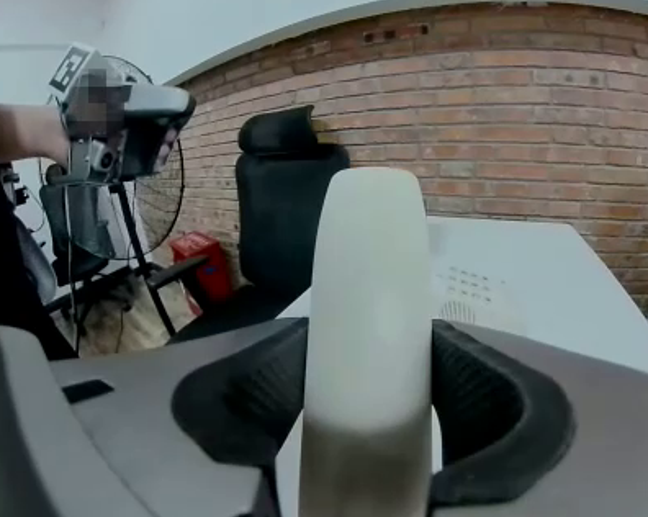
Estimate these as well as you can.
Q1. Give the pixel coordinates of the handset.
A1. (372, 329)

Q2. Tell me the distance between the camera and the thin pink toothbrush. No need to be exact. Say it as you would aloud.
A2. No thin pink toothbrush visible.

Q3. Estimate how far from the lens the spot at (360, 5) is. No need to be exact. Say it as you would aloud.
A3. Forty-nine centimetres.

